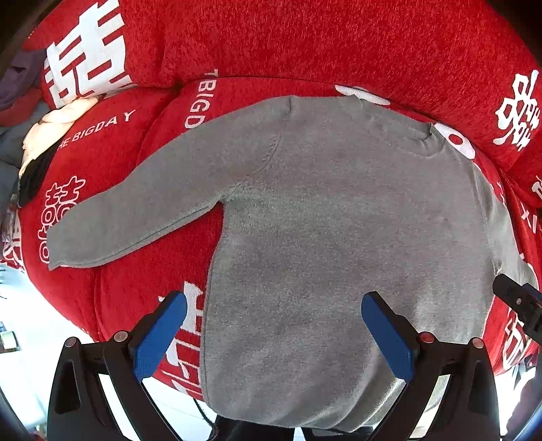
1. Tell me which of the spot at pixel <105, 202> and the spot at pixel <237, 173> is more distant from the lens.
The spot at pixel <105, 202>
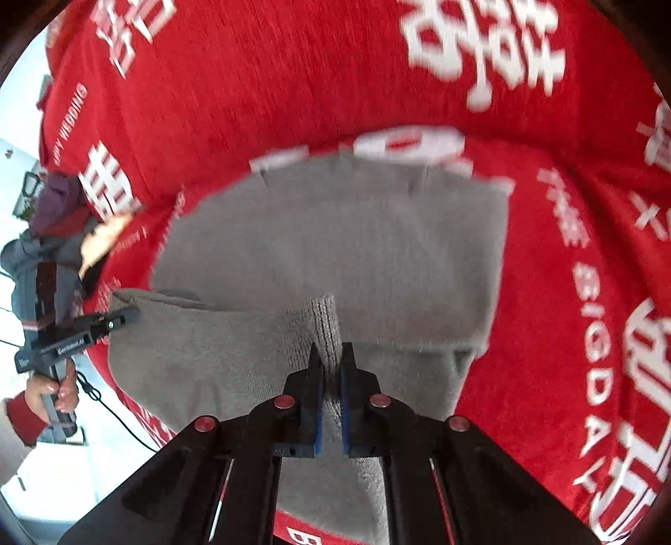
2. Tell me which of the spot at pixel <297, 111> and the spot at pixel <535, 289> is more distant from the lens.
The spot at pixel <297, 111>
